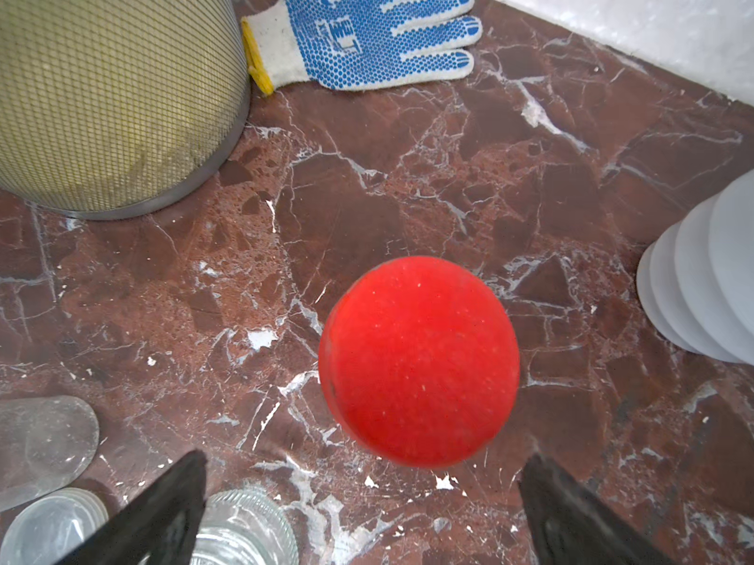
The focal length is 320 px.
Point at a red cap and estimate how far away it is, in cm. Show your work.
Position in the image: (421, 359)
Endpoints: (340, 298), (501, 427)
Size in pixels = √((501 - 340)² + (427 - 298)²) = 206 px
Actual size ≈ 6.4 cm
Distance = focal length × actual size / size in pixels = 320 × 6.4 / 206 = 9.9 cm
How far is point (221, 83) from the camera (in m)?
0.22
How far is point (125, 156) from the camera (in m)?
0.20
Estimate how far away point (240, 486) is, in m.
0.21
